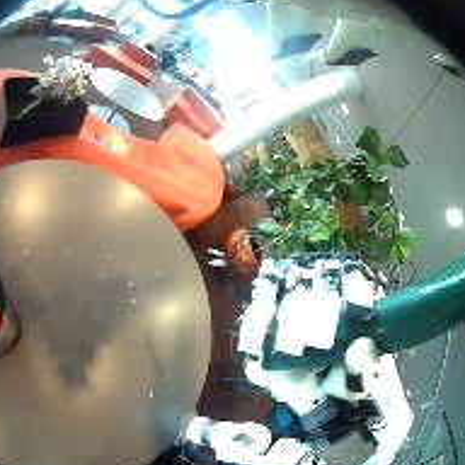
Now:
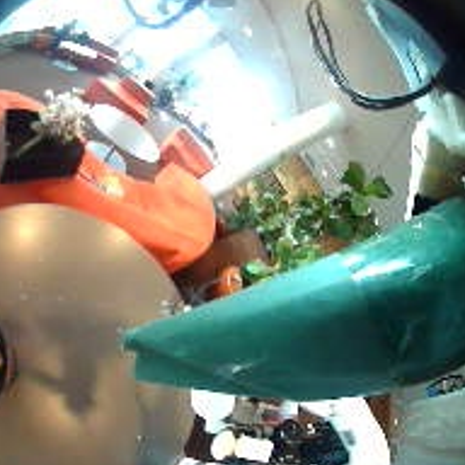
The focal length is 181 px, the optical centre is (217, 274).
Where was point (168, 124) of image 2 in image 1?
[172, 85]
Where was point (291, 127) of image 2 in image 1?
[303, 89]
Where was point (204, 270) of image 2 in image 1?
[213, 232]
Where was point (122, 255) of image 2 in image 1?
[131, 206]
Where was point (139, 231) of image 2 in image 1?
[145, 187]
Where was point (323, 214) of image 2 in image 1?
[336, 178]
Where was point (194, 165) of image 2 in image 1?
[201, 126]
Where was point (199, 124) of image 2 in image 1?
[204, 85]
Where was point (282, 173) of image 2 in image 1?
[293, 135]
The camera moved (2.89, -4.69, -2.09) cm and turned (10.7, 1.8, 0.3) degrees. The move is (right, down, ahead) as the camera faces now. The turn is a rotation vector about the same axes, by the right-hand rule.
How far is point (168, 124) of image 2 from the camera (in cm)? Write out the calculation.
In image 1: (172, 85)
Lens distortion: too large to triangulate
Depth ≈ 380.3 cm
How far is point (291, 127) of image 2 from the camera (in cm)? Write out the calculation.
In image 1: (303, 89)
Lens distortion: too large to triangulate
Depth ≈ 236.6 cm
